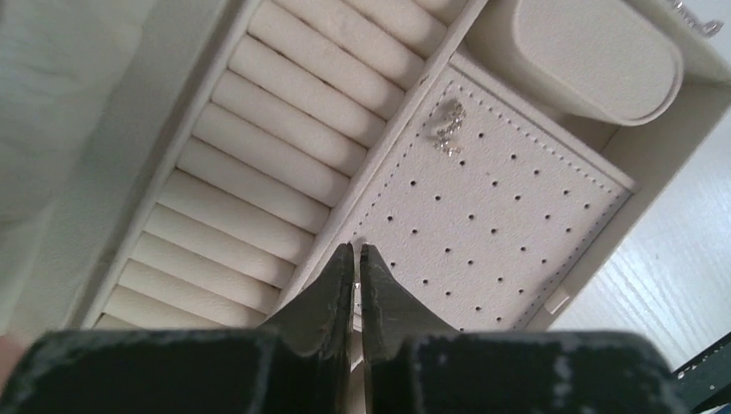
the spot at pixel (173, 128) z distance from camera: 140 mm
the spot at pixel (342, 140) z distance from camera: 160 mm
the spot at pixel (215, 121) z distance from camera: 151 mm
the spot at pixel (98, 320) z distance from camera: 166 mm
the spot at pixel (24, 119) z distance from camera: 98 mm
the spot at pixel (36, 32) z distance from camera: 89 mm
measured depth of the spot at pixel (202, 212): 161 mm
